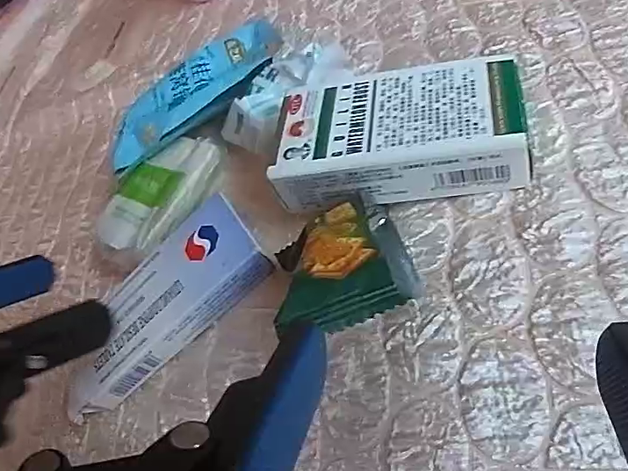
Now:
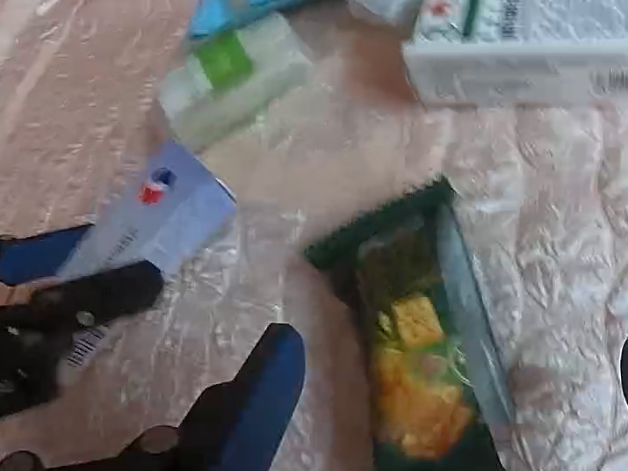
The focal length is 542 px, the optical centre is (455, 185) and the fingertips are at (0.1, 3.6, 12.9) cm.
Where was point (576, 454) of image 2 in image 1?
out of view
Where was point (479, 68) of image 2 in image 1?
[332, 181]
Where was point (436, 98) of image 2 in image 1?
[303, 210]
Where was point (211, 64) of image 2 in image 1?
[134, 190]
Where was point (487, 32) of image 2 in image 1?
[335, 147]
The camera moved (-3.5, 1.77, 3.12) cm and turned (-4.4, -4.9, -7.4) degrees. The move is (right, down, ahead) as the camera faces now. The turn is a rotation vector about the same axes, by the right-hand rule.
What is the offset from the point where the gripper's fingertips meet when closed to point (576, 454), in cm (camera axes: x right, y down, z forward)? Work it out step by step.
Match in image 1: out of view, so can't triangulate
Depth by eye ≈ 12.8 cm
Right of the camera ≈ 3.2 cm
Down from the camera ≈ 7.1 cm
From the fingertips = (right, down, depth) - fingertips = (3.2, 7.1, 12.8) - (0.1, 3.6, 12.9) = (3.1, 3.5, -0.1) cm
Would closing now pinch that exact spot? no
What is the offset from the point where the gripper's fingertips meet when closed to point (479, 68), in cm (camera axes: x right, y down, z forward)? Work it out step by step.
Match in image 1: (332, 181)
Lens distortion: small
Without the rotation = (332, 181) rotated by (4.4, 4.9, 7.4) degrees = (384, 127)
Shift in x = 384 - 479 = -95 px
Pixels from centre = 384 - 455 = -71 px
Depth = (focal length * move right - pixels from centre * move ahead) / shift = (542 * (-3.5) - (-71) * 3.12) / (-95) = (-1897 - (-221.52)) / (-95) = -1675.48 / (-95) = 17.6 cm
Right of the camera = (x - centre x) * depth / focal length = (479 - 455) * 17.6 / 542 = 0.8 cm
Down from the camera = (y - centre y) * depth / focal length = (68 - 185) * 17.6 / 542 = -3.8 cm
From the fingertips = (right, down, depth) - fingertips = (0.8, -3.8, 17.6) - (0.1, 3.6, 12.9) = (0.7, -7.4, 4.7) cm
Would closing now pinch that exact spot? no
